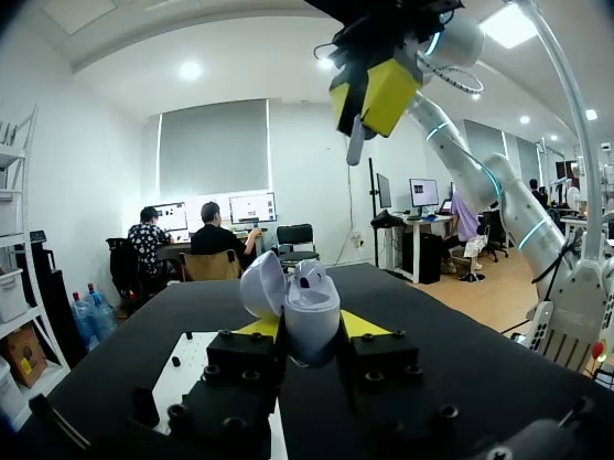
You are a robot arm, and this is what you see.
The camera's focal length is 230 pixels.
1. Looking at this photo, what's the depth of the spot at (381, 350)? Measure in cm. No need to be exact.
7 cm
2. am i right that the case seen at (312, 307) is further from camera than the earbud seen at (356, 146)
no
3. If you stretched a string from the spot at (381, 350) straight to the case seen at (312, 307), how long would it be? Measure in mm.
33 mm
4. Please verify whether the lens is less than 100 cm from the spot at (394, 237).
no
